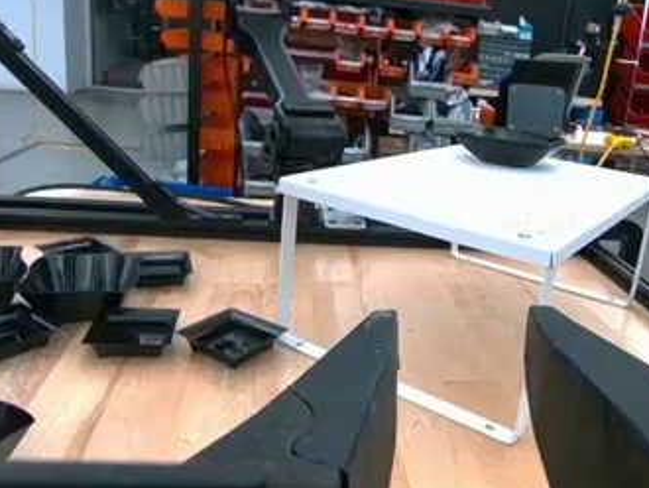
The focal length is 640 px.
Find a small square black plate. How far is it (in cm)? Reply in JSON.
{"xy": [130, 331], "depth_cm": 48.2}
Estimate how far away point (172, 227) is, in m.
0.727
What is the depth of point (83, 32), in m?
4.349
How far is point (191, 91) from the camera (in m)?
2.429
